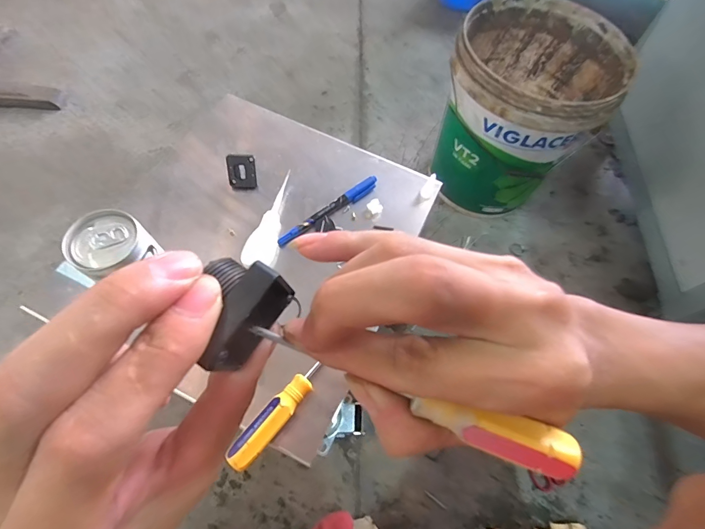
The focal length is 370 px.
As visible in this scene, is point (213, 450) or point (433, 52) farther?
point (433, 52)

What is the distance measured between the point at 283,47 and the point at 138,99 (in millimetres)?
457

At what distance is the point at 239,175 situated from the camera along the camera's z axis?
16.75 inches

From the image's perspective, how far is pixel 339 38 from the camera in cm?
117.8

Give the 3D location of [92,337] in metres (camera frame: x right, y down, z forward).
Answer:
(-0.061, 0.017, 0.089)

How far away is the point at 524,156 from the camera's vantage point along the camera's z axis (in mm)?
667

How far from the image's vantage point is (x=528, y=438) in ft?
0.40

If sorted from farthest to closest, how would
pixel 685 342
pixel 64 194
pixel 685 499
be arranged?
pixel 64 194
pixel 685 499
pixel 685 342

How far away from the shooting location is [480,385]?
0.12m

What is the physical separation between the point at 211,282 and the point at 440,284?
2.68 inches

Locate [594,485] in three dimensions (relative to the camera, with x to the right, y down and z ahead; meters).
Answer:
(0.434, 0.394, 0.647)

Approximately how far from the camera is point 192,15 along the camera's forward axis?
1.23 meters

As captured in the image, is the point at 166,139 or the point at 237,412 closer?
the point at 237,412

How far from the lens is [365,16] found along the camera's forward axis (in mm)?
1245

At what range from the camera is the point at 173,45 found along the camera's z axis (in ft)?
3.77

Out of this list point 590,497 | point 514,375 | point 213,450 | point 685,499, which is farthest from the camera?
point 590,497

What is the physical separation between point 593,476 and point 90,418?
2.719 feet

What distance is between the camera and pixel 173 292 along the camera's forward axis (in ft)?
0.34

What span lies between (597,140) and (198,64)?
1183mm

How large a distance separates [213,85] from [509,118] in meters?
0.86

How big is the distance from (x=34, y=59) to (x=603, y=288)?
1659 millimetres

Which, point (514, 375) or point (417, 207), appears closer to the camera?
point (514, 375)

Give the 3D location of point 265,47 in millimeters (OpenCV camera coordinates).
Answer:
(-270, -681, 1149)
